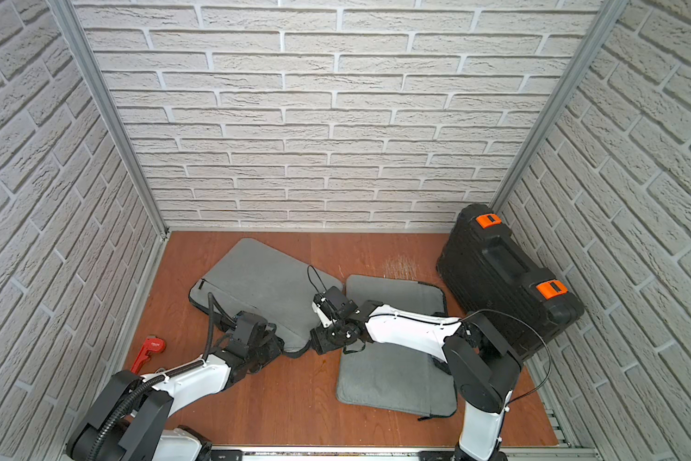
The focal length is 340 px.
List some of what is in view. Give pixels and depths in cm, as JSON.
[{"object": "black plastic tool case", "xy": [484, 269], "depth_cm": 87.7}]
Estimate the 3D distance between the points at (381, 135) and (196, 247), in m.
0.714
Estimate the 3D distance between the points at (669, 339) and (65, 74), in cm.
135.7
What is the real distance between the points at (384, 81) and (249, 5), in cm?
36.6
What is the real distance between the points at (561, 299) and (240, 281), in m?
0.816
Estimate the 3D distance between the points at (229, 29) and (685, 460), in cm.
124.7
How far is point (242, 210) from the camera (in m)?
1.209
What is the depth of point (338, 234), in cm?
122.8
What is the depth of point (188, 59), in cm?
83.0
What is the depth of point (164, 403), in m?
0.444
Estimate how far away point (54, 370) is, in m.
0.741
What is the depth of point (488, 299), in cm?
88.7
